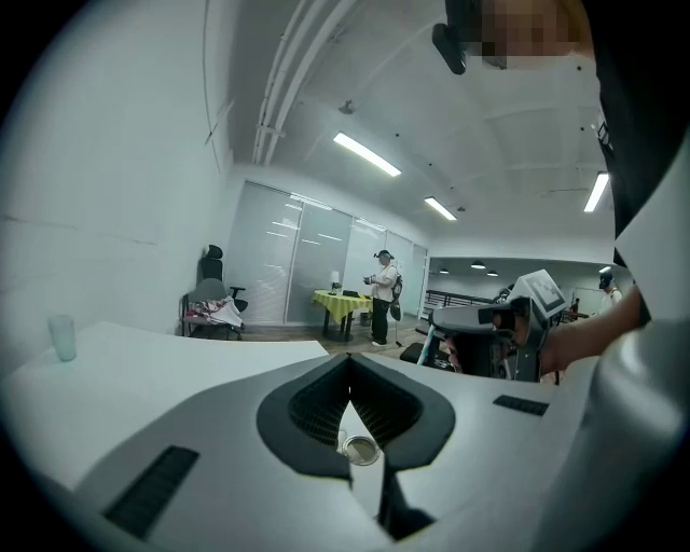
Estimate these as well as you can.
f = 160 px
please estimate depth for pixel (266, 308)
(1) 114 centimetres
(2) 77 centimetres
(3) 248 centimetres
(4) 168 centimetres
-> (3) 248 centimetres
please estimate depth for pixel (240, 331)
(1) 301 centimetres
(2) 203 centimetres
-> (2) 203 centimetres
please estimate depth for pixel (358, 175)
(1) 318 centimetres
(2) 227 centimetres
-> (1) 318 centimetres
